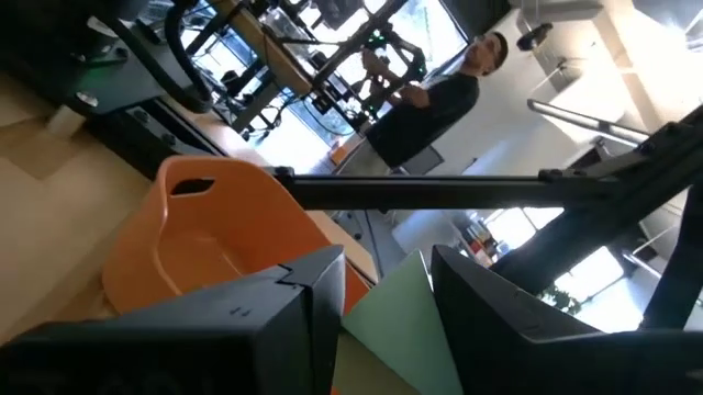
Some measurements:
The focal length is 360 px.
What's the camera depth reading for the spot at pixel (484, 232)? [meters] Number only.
3.75
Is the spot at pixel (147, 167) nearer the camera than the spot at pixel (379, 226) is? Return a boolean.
true
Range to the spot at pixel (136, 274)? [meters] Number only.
0.14
